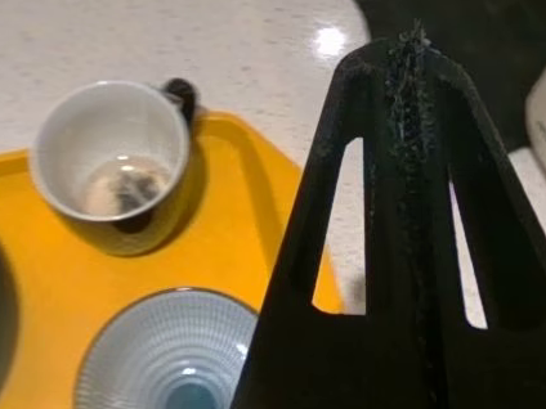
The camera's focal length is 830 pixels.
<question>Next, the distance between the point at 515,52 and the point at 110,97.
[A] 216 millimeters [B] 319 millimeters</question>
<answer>B</answer>
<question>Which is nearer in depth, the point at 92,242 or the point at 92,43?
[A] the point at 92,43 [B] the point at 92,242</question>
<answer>B</answer>
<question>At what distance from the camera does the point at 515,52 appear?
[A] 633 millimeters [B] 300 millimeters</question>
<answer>A</answer>
